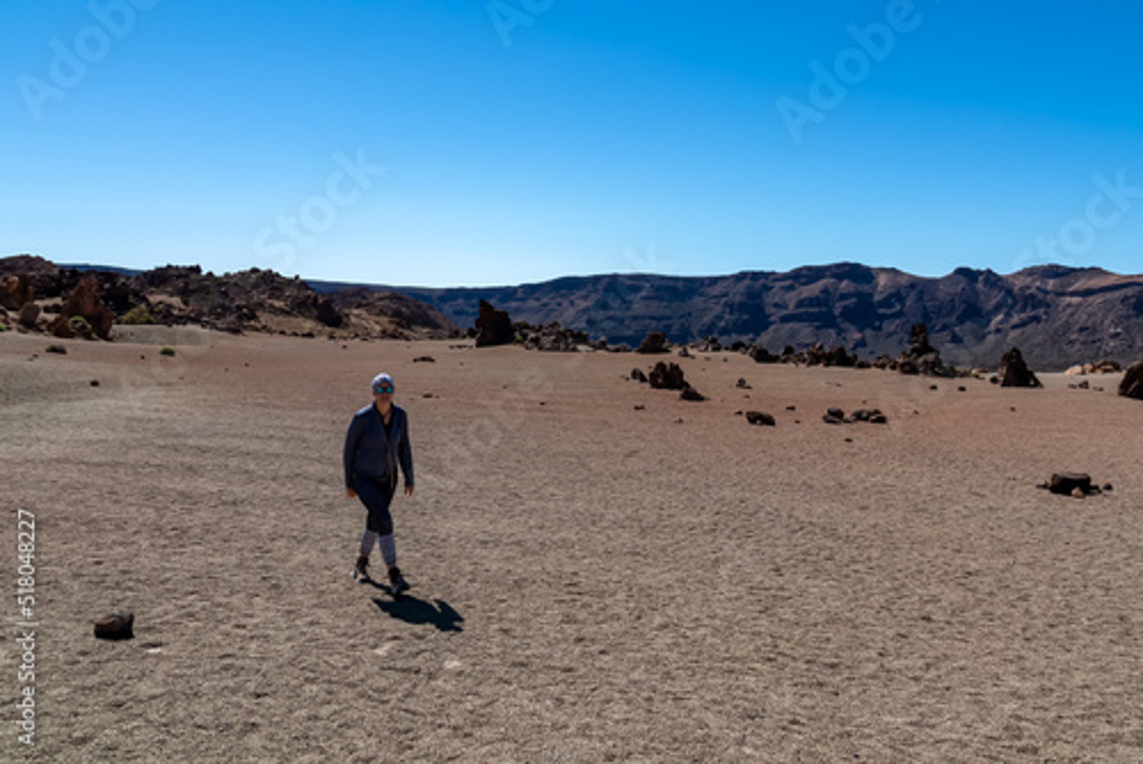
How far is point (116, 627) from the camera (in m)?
6.715
